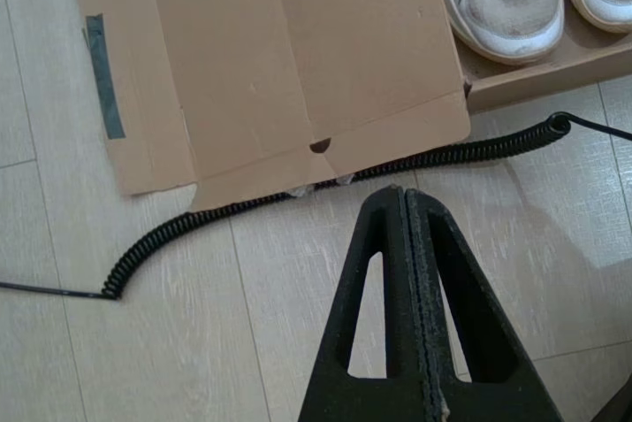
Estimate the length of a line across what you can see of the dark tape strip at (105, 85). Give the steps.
Real size ≈ 14.6 cm
Edges: (92, 16), (115, 138)
Size in pixels = √((115 − 92)² + (138 − 16)²) = 124 px
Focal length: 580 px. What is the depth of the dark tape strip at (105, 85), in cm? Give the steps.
Depth = focal length × real size / size in pixels = 580 × 14.6 / 124 = 68.3 cm
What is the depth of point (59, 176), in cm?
67.6
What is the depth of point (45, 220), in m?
0.678
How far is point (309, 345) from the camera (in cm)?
64.4
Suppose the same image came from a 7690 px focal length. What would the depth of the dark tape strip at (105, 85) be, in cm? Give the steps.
Depth = focal length × real size / size in pixels = 7690 × 14.6 / 124 = 905.4 cm
